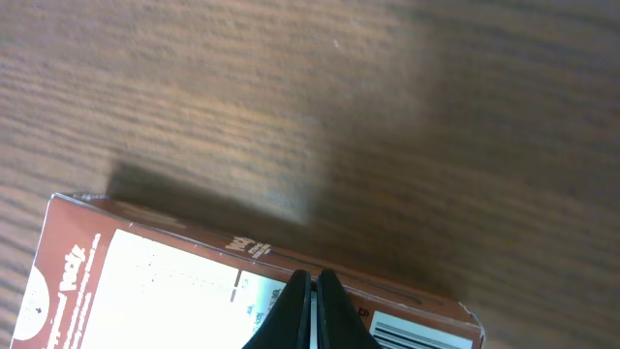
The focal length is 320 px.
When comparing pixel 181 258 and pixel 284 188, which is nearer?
pixel 181 258

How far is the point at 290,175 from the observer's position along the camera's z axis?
123 millimetres

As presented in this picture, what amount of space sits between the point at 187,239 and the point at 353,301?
0.052m

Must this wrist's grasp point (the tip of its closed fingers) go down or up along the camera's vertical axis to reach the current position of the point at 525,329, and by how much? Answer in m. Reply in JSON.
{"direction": "down", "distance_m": 0.020}

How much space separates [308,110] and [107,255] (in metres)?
0.083

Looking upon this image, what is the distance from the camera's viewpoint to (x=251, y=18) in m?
0.128

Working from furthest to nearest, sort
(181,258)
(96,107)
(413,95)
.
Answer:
(96,107) → (413,95) → (181,258)

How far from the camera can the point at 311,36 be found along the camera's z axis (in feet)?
0.405

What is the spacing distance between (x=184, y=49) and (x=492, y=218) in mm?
137

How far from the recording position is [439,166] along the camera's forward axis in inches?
4.51

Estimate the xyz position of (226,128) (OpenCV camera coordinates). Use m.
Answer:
(-0.035, -0.019, 0.127)

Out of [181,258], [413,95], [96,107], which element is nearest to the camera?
[181,258]

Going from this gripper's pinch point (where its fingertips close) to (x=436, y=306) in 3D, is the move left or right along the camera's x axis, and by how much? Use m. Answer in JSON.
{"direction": "right", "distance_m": 0.039}

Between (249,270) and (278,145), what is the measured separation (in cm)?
5.2

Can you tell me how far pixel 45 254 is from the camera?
0.313ft

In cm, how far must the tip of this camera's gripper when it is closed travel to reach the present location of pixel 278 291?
1.1

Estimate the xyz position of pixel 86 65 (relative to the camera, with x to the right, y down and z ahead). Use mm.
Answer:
(-100, -48, 138)

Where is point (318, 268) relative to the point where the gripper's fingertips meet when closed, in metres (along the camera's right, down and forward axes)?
(0.003, -0.003, 0.009)

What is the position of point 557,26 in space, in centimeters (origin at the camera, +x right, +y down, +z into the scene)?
(8.7, -5.2, 11.0)

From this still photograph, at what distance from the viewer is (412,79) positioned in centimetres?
11.7

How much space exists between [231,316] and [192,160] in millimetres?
66

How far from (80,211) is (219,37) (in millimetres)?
83

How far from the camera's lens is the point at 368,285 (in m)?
0.103

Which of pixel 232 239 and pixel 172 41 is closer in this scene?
pixel 232 239

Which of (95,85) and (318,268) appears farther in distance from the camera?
(95,85)

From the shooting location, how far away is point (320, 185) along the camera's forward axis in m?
0.121

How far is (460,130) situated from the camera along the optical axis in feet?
0.373
